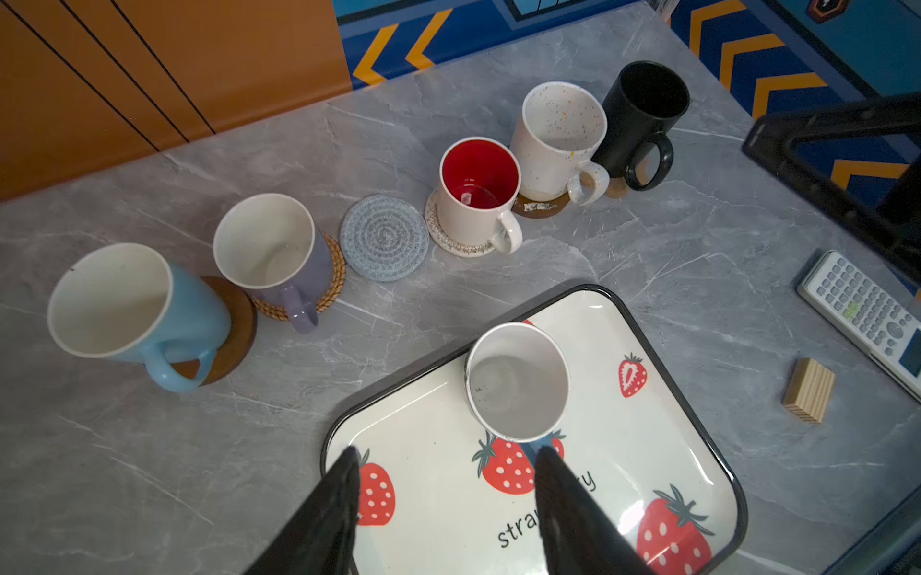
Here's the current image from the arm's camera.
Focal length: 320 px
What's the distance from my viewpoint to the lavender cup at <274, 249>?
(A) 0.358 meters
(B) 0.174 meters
A
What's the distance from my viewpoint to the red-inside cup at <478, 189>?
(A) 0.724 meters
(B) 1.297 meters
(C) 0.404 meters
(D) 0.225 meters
C
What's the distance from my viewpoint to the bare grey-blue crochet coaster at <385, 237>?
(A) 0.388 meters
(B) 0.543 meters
A
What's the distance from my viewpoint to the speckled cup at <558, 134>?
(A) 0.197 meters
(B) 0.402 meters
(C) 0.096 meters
B
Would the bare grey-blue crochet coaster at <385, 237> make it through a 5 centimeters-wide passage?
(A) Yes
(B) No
B
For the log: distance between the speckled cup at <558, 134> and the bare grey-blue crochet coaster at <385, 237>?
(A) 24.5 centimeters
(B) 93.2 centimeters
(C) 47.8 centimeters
A
